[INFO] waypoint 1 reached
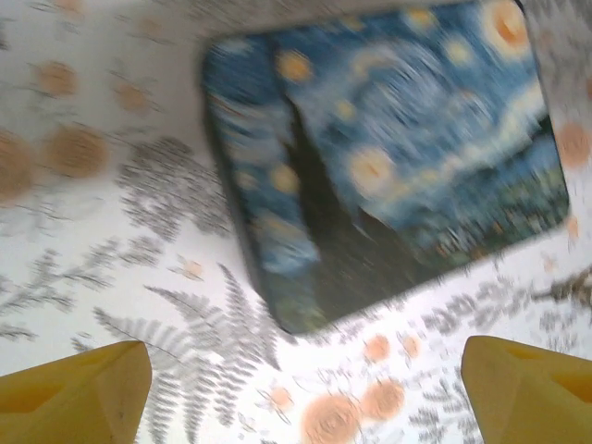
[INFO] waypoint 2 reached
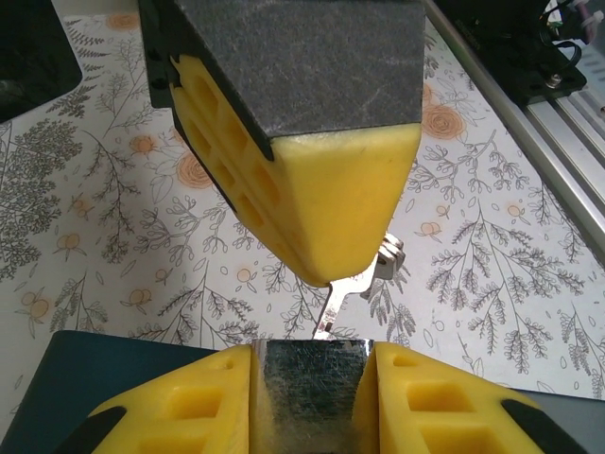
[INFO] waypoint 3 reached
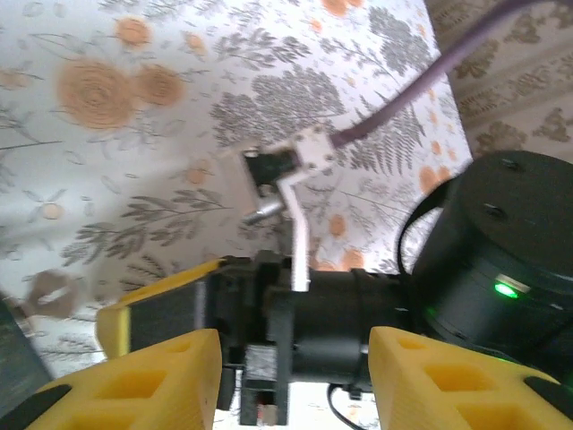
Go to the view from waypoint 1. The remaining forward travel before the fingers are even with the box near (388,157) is 4 inches.
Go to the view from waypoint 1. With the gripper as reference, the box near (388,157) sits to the right.
